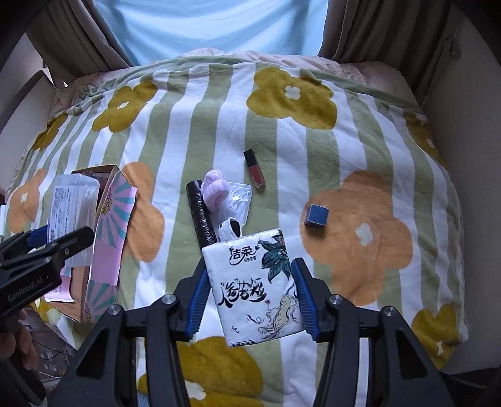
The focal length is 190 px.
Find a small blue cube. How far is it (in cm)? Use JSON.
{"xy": [317, 213], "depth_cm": 35.1}
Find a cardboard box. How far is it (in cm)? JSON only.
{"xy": [94, 284], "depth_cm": 24.5}
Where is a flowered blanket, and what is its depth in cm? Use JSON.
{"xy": [333, 141], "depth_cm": 38.7}
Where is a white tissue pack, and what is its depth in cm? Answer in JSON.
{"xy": [253, 286], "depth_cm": 9.5}
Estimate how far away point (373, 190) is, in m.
0.369
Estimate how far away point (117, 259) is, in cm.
32.6
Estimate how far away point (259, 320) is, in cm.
8.9
